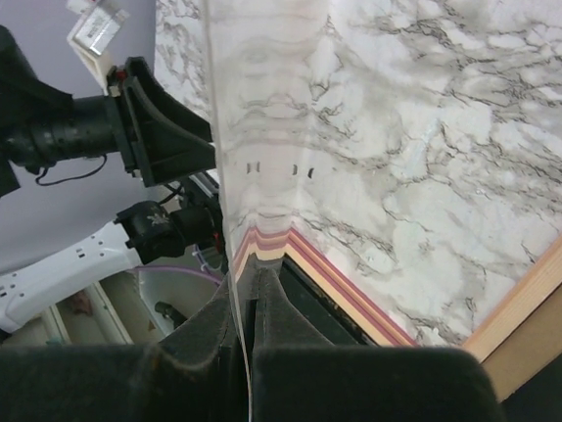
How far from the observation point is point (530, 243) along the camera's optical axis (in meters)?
0.292

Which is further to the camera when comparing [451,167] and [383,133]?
[383,133]

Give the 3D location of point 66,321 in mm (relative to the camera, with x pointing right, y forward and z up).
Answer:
(-1443, 2503, -743)

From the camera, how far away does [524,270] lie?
11.80 inches

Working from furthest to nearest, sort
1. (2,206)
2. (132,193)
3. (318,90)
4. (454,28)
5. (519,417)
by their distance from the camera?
(132,193), (2,206), (318,90), (519,417), (454,28)

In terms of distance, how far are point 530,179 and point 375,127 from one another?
0.456 ft

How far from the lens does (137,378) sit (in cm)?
3.1

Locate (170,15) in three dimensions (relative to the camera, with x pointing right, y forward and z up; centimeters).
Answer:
(-17.2, 59.8, 30.5)

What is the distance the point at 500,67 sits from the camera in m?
0.279

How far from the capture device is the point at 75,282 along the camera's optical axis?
1.700 feet

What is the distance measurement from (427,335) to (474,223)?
0.428 ft

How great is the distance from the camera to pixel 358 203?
16.04 inches

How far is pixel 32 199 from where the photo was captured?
734mm

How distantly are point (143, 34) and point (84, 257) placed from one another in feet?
1.364

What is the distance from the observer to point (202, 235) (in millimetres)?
627

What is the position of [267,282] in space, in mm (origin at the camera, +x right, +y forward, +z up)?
(-4, 117, -22)

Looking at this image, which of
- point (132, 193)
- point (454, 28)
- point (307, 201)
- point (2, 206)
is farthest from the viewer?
point (132, 193)

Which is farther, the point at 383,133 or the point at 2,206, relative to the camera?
the point at 2,206

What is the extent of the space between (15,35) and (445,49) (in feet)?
2.004

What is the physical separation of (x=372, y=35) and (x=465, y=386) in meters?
0.367

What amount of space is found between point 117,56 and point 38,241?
1.369 feet

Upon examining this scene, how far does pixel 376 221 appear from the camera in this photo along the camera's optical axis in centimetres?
39.7

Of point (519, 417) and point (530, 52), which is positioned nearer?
point (530, 52)
